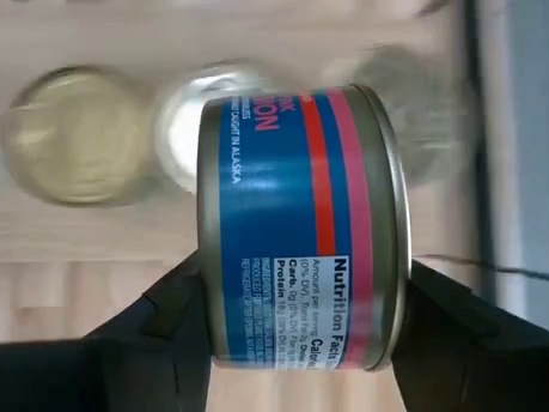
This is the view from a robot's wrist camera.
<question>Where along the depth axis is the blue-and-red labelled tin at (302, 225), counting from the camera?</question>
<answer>8.1 cm, roughly.</answer>
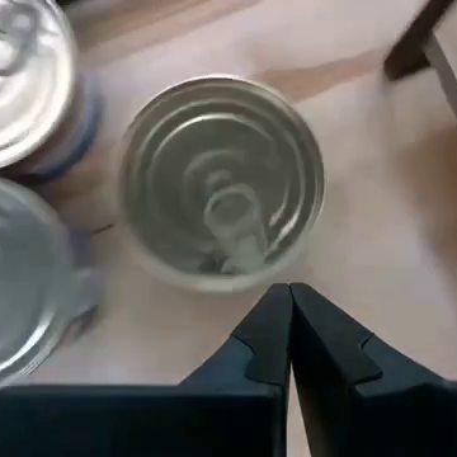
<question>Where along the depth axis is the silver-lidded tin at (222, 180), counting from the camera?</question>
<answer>16.0 cm, roughly.</answer>
